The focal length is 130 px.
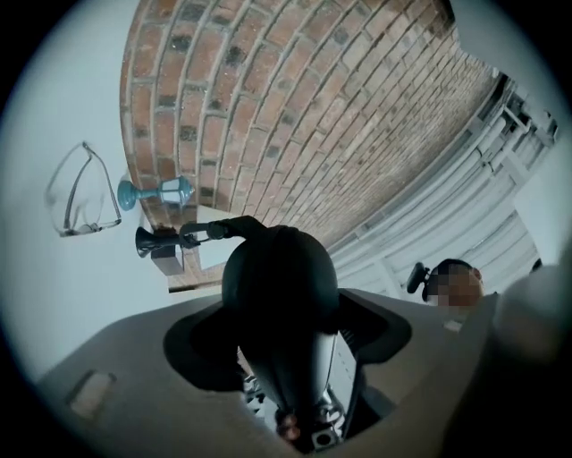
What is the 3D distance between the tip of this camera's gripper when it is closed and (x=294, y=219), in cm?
69.3

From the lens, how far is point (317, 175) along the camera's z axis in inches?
21.39

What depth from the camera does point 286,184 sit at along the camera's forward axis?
525 millimetres

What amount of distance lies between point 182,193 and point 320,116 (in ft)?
1.383

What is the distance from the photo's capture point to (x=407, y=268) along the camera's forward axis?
4.410 feet

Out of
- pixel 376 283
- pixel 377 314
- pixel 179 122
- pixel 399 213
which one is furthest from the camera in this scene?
pixel 376 283

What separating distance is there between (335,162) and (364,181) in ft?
1.054

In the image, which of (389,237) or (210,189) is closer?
(210,189)

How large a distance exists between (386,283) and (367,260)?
42.2 cm

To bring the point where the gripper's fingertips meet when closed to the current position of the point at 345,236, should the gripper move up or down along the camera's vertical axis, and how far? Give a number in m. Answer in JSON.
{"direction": "down", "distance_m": 0.113}

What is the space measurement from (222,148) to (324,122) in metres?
0.305

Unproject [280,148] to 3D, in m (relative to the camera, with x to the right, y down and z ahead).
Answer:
(-0.024, -0.230, 0.376)

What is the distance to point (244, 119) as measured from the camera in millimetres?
270

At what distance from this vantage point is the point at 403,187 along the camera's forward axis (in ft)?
3.469

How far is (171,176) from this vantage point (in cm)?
30.3

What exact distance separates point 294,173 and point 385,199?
1122 millimetres

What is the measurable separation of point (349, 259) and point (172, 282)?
6.465ft

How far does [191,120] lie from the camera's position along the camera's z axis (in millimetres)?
219

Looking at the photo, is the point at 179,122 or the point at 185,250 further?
the point at 185,250

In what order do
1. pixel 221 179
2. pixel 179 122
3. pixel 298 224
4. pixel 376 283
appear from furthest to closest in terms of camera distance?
pixel 376 283
pixel 298 224
pixel 221 179
pixel 179 122

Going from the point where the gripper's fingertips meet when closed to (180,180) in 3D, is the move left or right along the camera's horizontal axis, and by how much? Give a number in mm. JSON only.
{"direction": "left", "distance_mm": 267}

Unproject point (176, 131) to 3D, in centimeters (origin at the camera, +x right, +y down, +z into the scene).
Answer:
(-25.8, -21.4, 22.2)

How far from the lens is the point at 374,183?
779 mm

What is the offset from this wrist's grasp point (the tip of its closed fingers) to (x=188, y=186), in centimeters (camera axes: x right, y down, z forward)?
(-25.8, -14.8, 17.7)

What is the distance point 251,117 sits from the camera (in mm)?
272

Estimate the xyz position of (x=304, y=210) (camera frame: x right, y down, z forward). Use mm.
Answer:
(90, -77, 751)

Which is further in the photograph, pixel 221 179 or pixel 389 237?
pixel 389 237
